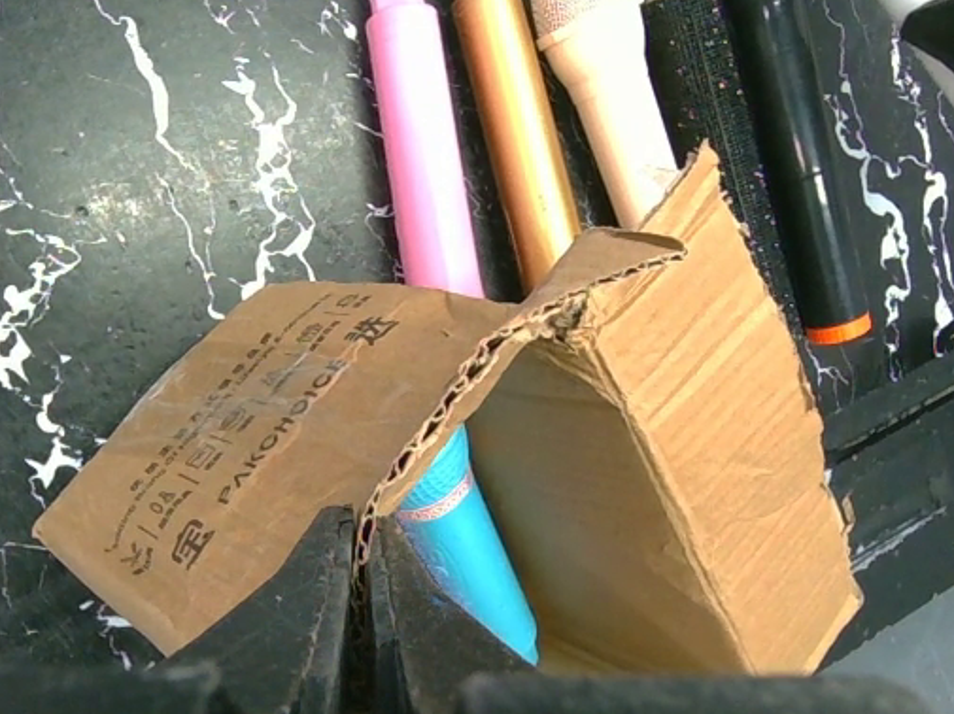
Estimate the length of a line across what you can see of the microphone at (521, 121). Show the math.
Real size ≈ 3.0 cm
Opposite edges: (484, 131), (550, 114)
Size in the image = √((550 − 484)² + (131 − 114)²) = 68 px
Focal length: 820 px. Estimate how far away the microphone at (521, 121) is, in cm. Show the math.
Depth = focal length × real size ÷ size in the image = 820 × 3.0 ÷ 68 = 36.2 cm
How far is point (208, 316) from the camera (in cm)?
36.3
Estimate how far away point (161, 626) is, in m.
0.174
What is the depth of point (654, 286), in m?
0.229
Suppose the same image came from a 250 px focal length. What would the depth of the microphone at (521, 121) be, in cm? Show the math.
Depth = focal length × real size ÷ size in the image = 250 × 3.0 ÷ 68 = 11.0 cm
